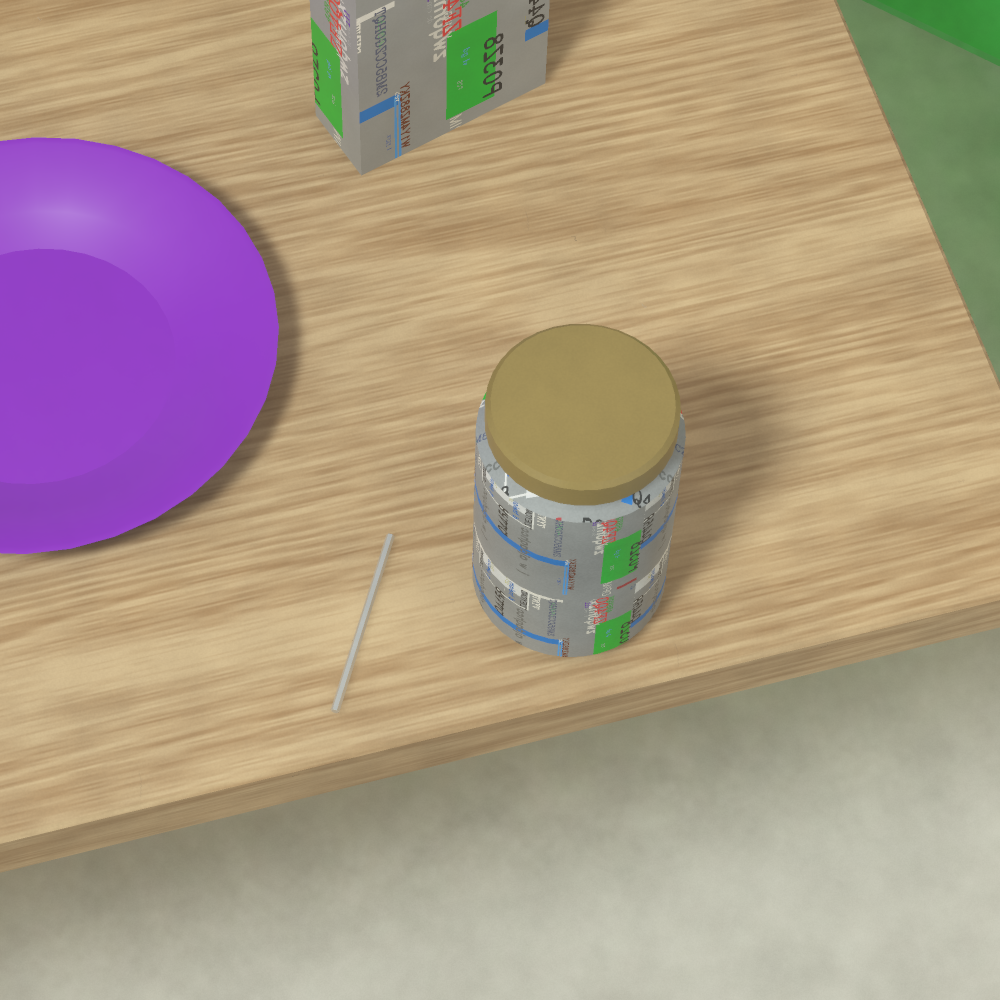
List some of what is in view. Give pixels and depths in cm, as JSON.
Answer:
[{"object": "jar", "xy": [575, 489], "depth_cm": 106.4}]

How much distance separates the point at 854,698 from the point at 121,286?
2.596ft

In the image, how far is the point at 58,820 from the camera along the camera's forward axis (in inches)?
44.81

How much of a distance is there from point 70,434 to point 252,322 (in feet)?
0.29

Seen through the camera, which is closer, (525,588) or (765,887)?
(525,588)

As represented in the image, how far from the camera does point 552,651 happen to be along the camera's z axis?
3.833 ft

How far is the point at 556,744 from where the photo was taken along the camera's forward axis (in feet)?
6.21

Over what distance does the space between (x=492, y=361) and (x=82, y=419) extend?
0.17 metres

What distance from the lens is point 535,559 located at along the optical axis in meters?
1.11

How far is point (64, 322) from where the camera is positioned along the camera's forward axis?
1.25 metres

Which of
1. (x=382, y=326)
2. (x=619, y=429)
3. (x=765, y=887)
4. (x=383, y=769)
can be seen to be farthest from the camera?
(x=765, y=887)

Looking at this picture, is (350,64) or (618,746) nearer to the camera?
(350,64)

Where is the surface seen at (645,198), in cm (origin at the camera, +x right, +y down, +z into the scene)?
(6.3, -13.0, 128.9)

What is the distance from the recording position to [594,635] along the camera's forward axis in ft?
3.80

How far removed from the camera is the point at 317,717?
1162 mm

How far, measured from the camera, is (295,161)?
1295mm

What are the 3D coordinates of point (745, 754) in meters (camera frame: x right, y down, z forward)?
(0.155, 0.161, 1.890)

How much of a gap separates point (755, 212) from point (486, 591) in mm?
232
